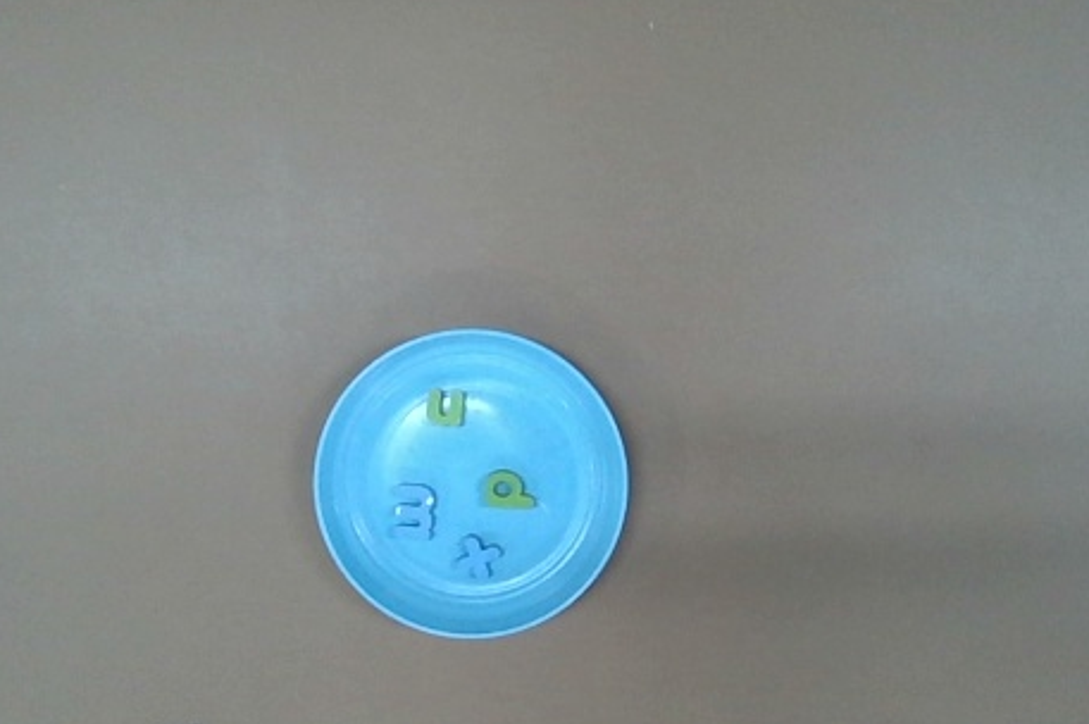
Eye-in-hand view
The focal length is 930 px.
distance camera the blue plate
[1] 33.4 centimeters [2] 60.7 centimeters [3] 10.1 centimeters [4] 18.4 centimeters
Answer: [2]
In the real world, how wide is the blue plate?
[1] 32.0 centimeters [2] 51.1 centimeters [3] 20.0 centimeters [4] 81.8 centimeters
Answer: [3]
